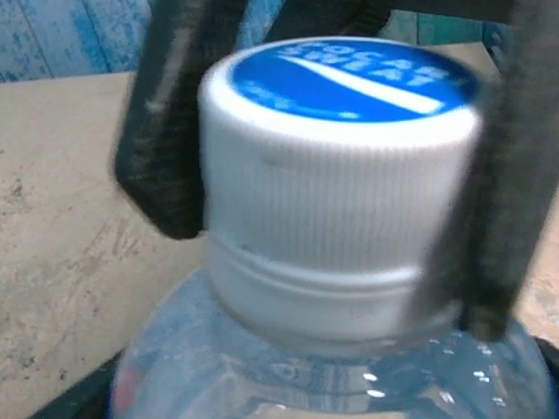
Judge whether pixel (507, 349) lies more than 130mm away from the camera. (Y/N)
N
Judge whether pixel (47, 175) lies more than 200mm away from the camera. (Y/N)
Y
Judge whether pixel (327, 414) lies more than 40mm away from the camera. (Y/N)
Y
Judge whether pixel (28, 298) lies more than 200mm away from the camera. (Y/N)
Y
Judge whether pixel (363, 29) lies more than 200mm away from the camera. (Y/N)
N
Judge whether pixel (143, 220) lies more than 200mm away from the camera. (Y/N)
Y
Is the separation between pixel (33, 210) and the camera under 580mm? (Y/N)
Y
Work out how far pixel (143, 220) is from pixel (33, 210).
98mm
